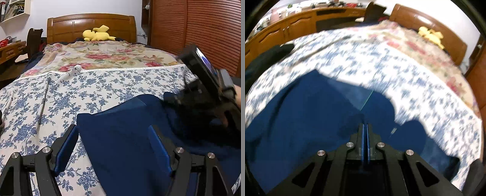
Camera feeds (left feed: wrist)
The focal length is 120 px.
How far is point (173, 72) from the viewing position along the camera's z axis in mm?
656

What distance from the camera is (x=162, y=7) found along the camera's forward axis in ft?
3.83

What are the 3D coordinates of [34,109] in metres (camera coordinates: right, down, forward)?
(-0.271, 0.037, 0.301)

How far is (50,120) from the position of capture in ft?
0.90

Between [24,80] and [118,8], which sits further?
[118,8]

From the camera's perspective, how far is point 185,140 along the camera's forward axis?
0.23 meters

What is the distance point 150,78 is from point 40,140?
0.53 meters

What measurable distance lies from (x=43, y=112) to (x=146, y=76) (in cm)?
47.6

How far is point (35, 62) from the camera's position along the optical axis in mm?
816

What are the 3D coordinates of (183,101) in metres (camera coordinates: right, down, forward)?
(0.131, 0.008, 0.222)

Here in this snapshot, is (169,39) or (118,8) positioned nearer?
(169,39)

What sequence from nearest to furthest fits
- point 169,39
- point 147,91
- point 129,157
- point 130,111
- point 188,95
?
point 129,157, point 188,95, point 130,111, point 147,91, point 169,39

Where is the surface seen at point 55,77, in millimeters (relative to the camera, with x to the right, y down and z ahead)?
(-312, -98, 505)

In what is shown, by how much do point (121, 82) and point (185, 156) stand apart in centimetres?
44.7

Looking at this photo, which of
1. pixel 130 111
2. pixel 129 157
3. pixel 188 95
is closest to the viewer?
pixel 129 157

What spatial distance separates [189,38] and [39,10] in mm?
2119

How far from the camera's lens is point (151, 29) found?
152.5 cm

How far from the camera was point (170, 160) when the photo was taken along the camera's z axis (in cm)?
6.4

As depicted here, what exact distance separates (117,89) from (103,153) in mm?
283

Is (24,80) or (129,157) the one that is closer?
(129,157)

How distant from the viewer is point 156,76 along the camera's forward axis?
1.920ft

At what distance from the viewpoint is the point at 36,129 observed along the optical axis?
0.22 metres

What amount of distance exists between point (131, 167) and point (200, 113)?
0.16 meters
